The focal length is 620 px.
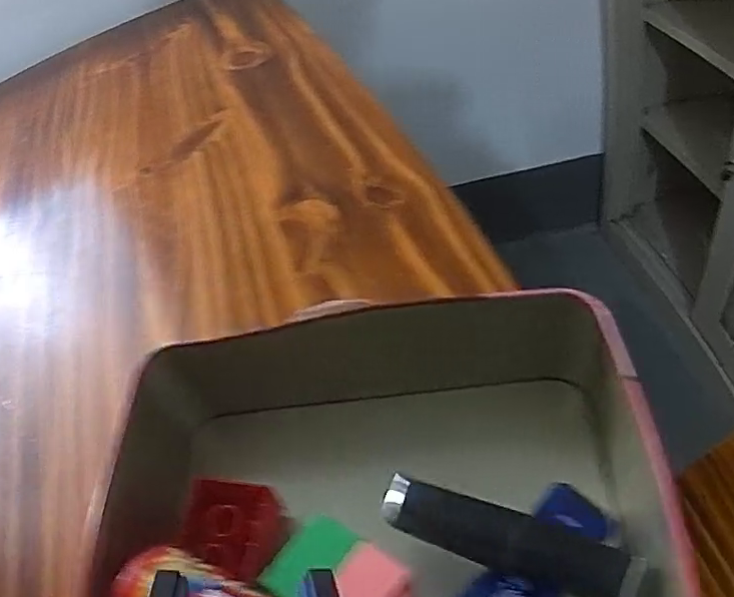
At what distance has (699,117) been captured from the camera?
3.740 ft

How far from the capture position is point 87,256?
380 mm

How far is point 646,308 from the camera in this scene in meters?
1.22

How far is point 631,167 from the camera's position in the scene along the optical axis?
4.181 feet

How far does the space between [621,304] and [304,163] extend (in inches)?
39.99

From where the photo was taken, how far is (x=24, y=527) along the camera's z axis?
246 millimetres

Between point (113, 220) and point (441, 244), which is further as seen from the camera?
point (113, 220)

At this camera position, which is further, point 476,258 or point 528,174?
point 528,174

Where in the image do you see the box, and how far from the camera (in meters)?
(653, 470), 0.169 meters

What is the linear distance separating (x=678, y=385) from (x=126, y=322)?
1059 mm

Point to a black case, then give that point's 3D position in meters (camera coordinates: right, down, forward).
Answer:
(513,540), at (0.047, 0.070, 0.174)

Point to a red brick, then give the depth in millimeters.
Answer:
(222, 525), 211 millimeters

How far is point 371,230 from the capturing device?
0.34 metres

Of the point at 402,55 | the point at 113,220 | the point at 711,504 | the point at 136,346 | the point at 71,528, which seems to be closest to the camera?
the point at 71,528

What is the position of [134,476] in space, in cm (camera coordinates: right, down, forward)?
(-8.3, 6.3, 20.4)

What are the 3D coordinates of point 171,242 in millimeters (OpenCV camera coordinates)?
(-119, -37, 370)

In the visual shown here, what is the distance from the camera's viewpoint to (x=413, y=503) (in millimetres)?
186

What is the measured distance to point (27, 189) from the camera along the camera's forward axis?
1.550ft

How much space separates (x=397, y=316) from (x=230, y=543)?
0.337 ft

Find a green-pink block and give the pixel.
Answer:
(337, 565)

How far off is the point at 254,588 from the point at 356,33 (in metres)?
0.93
